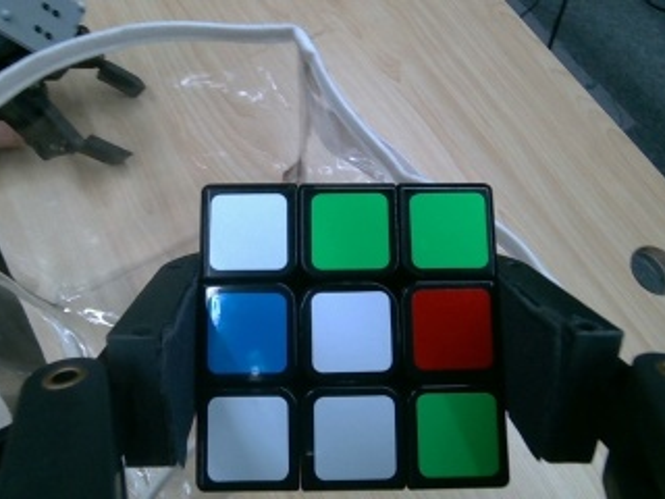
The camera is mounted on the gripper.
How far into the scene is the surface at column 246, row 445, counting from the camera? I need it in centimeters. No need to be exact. 8 centimeters
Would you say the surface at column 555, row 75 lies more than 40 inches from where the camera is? No
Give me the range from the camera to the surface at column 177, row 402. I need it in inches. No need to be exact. 3 inches
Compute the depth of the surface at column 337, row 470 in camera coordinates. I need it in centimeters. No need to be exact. 8 centimeters
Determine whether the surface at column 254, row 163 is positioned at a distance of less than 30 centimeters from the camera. No
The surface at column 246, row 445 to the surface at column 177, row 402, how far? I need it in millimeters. 18 millimeters
